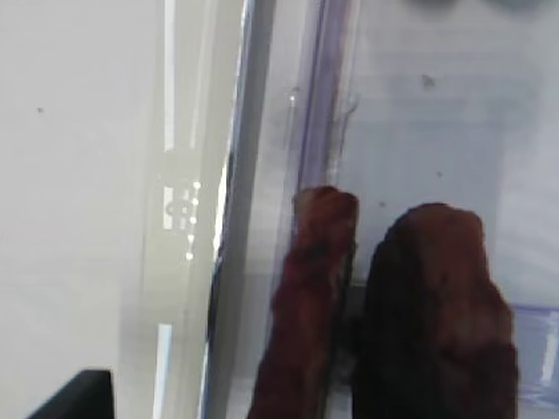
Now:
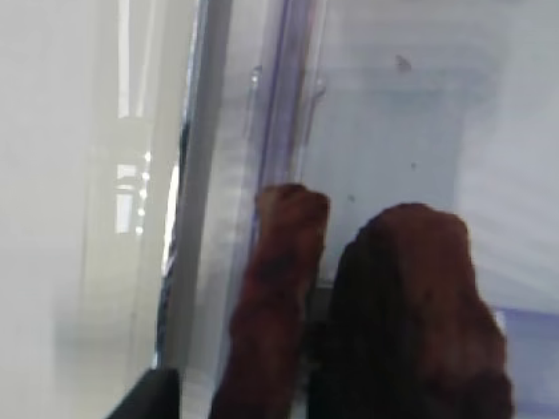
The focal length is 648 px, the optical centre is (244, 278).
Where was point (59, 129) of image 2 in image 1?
[121, 147]
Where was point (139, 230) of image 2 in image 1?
[190, 237]
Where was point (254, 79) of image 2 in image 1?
[292, 98]
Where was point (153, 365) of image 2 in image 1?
[204, 360]
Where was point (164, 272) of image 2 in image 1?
[213, 271]
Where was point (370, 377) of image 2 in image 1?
[397, 355]
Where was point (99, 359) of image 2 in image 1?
[155, 352]
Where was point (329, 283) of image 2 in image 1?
[363, 282]
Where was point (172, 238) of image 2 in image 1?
[220, 240]
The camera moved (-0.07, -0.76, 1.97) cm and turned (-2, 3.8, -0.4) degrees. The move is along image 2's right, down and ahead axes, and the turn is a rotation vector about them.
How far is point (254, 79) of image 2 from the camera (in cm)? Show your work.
Match in image 1: (292, 98)
Lens distortion: small
Without the rotation = (292, 98) rotated by (2, -3.8, 0.4) degrees = (251, 74)
Parallax in y = 74 − 79 = -5 px, too small to triangulate
Estimated depth ≈ 18.5 cm
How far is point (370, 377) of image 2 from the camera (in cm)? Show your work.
Match in image 1: (397, 355)
Lens distortion: small
Without the rotation = (397, 355) rotated by (2, -3.8, 0.4) degrees = (351, 332)
Parallax in y = 332 − 377 = -45 px
Pixels from centre = 332 − 278 = 54 px
Depth = (focal length × move down − pixels from centre × move ahead) / parallax = (648 × (-0.76) − 54 × 1.97) / (-45) = (-492.48 − 106.38) / (-45) = -598.86 / (-45) = 13.3 cm
